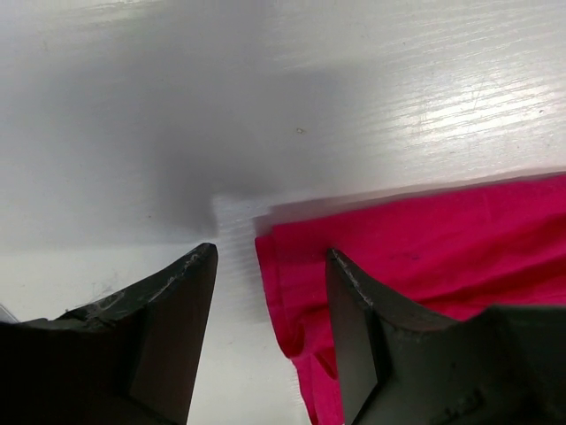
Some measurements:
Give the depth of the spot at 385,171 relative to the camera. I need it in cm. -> about 15.1 centimetres
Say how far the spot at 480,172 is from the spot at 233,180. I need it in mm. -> about 113 millimetres
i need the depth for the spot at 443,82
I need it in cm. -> about 13.1 centimetres
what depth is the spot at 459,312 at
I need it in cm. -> about 18.7 centimetres
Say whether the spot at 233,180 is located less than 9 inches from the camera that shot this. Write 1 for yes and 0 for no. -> 1
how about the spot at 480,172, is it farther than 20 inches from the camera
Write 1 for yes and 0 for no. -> 0
